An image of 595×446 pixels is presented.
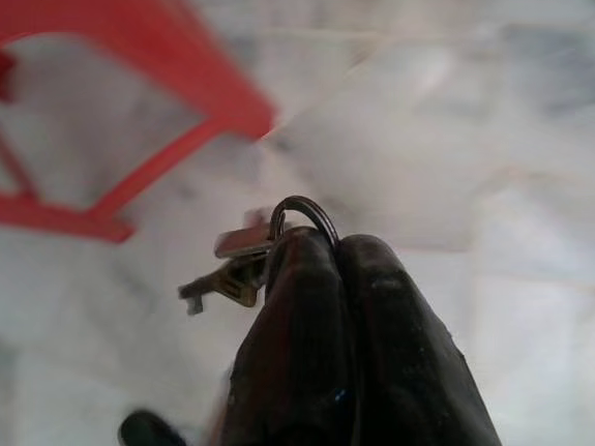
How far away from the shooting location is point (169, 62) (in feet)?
1.189

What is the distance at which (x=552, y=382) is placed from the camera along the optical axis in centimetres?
59.7

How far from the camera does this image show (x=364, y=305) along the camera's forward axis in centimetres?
6.6

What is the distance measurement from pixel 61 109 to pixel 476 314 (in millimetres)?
828

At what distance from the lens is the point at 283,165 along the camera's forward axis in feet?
2.105

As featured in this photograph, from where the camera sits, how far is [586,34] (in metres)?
0.729

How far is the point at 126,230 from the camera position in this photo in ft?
2.221

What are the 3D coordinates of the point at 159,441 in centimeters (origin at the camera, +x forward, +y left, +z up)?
(64.0, 21.1, -33.5)

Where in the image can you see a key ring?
(305, 210)

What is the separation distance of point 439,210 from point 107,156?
595 millimetres

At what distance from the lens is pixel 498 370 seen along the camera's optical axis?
60.5cm

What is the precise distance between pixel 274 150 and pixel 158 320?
1.058ft

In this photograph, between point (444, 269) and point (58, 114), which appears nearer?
point (444, 269)

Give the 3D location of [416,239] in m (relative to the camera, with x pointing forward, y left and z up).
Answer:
(0.619, -0.178, -0.025)

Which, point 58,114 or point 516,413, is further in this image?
point 58,114

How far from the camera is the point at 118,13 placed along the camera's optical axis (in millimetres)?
291

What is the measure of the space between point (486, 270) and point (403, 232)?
135 mm

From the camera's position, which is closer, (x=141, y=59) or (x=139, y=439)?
(x=141, y=59)
